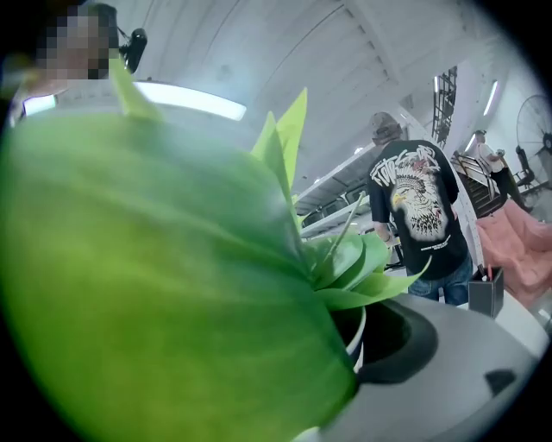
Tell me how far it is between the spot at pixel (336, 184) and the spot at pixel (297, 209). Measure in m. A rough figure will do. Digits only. 0.8
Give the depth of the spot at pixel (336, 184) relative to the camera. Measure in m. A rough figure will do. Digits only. 1.6
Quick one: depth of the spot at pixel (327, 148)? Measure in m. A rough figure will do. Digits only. 2.2
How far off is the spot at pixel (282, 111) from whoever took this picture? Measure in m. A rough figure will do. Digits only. 1.5
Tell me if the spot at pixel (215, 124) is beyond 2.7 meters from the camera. No.
